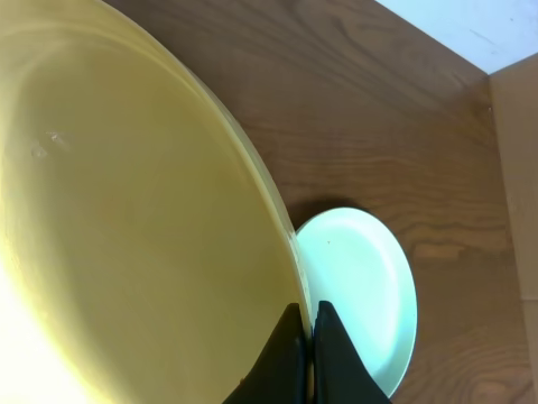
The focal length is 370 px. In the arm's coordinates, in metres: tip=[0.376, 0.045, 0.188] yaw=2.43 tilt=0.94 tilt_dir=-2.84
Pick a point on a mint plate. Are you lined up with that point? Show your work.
Mint plate: at (359, 282)
Spot straight below the gripper: (134, 326)
Gap right in the picture ≈ 0.210 m
Gap up in the picture ≈ 0.045 m
Picture right, in the arm's axes = (cos(yaw), sin(yaw)) = (cos(2.43), sin(2.43)) = (-0.757, 0.653)
Picture up, in the arm's axes = (-sin(yaw), cos(yaw)) = (-0.653, -0.757)
Move = gap right × picture right + gap up × picture up = 0.210 × (-0.757, 0.653) + 0.045 × (-0.653, -0.757) = (-0.188, 0.103) m
Target = tip + move = (0.376, 0.045) + (-0.188, 0.103) = (0.188, 0.148) m
Length of the move = √((-0.188)² + 0.103²) = 0.214 m
Lined up (within 0.02 m)? 0.214 ≥ 0.02, so no
